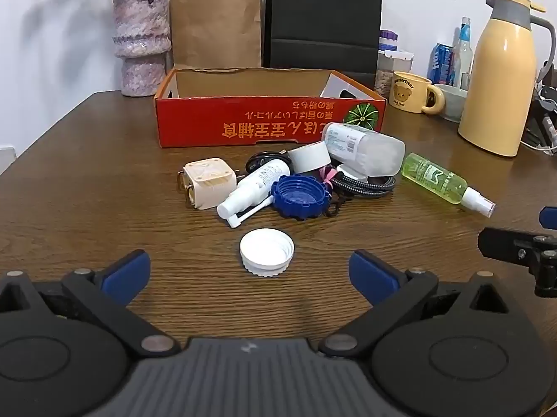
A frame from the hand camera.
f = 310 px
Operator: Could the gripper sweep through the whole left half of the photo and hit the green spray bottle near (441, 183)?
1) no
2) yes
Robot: 1
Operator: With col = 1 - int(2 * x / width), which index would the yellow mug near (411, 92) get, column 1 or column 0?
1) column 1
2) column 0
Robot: 2
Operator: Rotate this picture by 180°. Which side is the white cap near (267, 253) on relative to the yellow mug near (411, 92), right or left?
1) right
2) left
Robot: 1
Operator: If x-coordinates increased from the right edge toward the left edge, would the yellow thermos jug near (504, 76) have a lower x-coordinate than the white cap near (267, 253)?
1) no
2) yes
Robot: 2
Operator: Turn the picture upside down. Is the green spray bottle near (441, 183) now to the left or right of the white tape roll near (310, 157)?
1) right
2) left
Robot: 2
